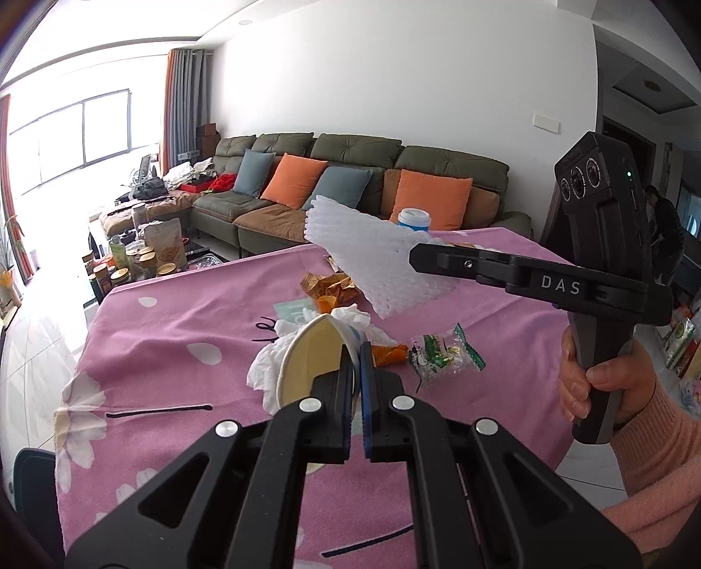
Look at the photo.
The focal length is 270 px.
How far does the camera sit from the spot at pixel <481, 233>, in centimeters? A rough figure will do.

63 centimeters

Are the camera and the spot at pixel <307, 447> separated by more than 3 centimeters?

yes

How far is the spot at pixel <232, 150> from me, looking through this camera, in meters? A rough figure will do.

2.28 meters

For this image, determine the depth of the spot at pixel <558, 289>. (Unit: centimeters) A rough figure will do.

12 centimeters

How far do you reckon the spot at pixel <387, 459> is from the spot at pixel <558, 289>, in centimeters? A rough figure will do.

12 centimeters

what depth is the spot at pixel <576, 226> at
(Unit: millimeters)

141 millimeters

